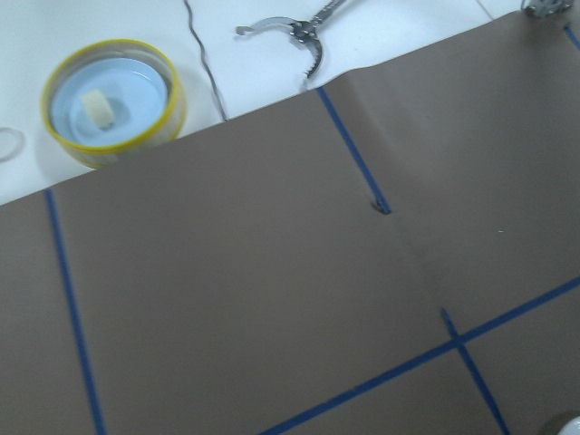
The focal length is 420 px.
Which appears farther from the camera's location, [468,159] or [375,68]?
[375,68]

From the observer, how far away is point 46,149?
0.686 meters

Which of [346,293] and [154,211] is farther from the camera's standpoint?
[154,211]

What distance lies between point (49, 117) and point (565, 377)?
0.777 m

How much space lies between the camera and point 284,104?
608 mm

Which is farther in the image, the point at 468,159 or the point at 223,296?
the point at 468,159

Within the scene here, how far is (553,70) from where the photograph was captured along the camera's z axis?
624 millimetres

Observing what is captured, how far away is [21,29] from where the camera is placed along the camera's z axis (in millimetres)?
780

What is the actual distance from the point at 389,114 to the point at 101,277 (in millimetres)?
441

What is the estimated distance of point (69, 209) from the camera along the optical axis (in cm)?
55.2

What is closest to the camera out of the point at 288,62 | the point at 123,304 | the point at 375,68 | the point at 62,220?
the point at 123,304

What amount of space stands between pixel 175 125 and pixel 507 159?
487 mm

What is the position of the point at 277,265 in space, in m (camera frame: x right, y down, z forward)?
(-0.016, 0.056, 0.524)

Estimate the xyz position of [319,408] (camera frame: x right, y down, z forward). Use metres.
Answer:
(0.032, 0.208, 0.465)

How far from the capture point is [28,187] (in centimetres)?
65.9

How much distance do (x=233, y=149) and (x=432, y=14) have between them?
503 mm

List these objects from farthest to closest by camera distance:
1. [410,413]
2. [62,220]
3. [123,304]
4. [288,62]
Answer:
1. [288,62]
2. [62,220]
3. [123,304]
4. [410,413]

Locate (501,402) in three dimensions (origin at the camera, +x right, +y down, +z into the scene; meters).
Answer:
(0.234, 0.202, 0.465)

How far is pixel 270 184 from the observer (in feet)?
1.849

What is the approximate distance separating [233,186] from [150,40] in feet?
1.332

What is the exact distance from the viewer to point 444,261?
1.717 ft

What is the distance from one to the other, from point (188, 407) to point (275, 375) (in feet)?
0.332

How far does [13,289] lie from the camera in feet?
1.690
